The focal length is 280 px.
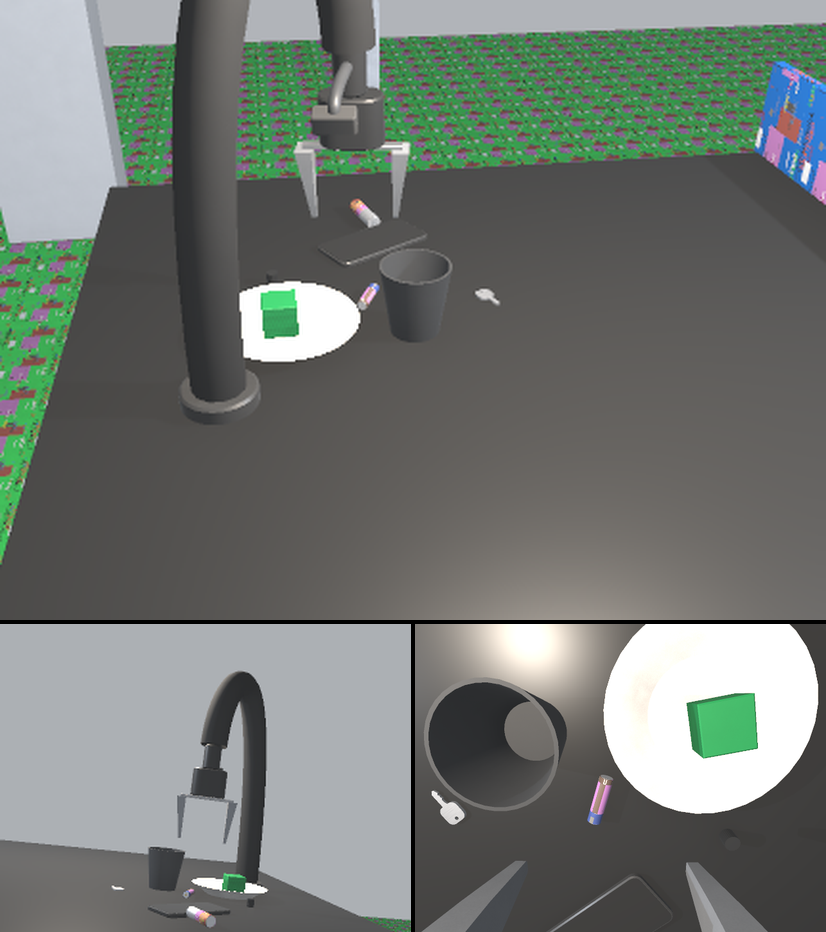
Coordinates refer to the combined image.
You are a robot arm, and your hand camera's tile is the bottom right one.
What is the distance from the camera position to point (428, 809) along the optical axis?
30.4 centimetres

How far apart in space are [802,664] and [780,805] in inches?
5.35

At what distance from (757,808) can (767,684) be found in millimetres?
123

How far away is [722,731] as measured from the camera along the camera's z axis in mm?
226

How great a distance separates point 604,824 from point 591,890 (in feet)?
0.277

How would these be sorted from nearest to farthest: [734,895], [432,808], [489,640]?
[489,640]
[432,808]
[734,895]

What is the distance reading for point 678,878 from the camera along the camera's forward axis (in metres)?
0.321

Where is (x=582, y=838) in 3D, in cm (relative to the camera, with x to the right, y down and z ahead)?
(-4.2, 6.6, 31.0)

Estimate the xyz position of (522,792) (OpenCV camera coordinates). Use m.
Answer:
(-0.075, 0.011, 0.218)

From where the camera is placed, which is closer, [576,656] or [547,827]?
[576,656]

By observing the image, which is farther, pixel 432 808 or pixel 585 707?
pixel 432 808

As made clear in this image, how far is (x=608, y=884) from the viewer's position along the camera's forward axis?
0.325 meters

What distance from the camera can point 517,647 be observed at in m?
0.257

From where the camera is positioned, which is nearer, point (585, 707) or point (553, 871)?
point (585, 707)

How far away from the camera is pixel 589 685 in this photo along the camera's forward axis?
265mm

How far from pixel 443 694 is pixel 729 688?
0.746ft

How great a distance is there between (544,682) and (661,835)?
0.636 feet

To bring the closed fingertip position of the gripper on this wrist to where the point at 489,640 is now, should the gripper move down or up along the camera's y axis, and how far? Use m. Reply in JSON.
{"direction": "up", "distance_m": 0.178}

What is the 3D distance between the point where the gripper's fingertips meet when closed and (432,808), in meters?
0.233

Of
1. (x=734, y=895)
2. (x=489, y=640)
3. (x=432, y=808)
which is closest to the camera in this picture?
(x=489, y=640)

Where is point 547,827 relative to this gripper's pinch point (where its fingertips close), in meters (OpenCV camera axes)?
(-0.070, 0.000, 0.133)

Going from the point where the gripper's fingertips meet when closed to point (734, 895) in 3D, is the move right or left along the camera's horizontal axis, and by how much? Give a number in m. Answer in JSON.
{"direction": "right", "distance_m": 0.139}

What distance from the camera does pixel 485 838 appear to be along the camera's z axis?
312 millimetres

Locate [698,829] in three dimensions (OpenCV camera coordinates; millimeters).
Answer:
(83, 54, 303)

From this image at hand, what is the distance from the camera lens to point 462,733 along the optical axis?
0.218 meters

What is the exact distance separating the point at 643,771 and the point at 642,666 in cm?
9.3

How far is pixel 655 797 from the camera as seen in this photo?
0.889 ft
